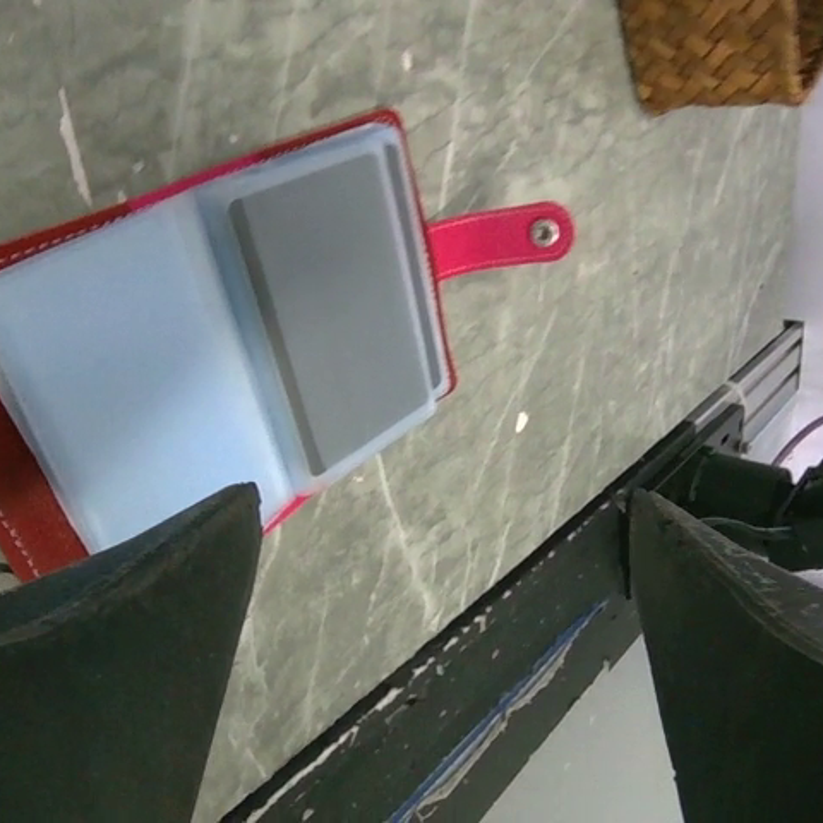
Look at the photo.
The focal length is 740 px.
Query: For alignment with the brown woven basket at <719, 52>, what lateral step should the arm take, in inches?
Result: 4.5in to the right.
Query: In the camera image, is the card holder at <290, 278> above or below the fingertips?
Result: Above.
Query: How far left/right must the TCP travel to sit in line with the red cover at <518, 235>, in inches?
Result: 0.8in to the right.
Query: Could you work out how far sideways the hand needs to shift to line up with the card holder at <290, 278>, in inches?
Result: 1.8in to the left.
